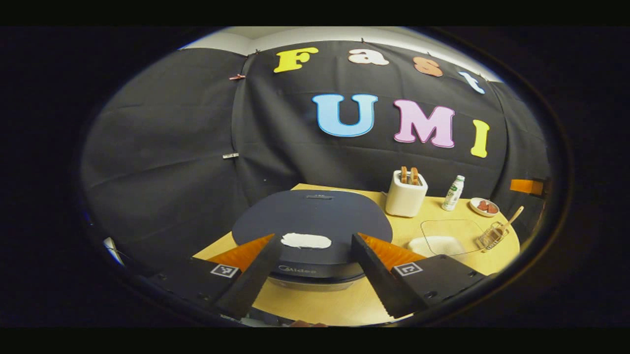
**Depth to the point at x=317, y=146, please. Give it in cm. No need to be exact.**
Roughly 85 cm.

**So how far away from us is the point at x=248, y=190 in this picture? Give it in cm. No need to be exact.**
Roughly 109 cm.

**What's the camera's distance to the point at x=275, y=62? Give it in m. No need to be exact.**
Roughly 0.68 m.

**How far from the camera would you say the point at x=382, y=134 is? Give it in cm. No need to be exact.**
Roughly 73 cm.

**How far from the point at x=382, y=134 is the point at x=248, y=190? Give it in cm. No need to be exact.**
Roughly 99 cm.

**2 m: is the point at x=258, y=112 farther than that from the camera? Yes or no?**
No.

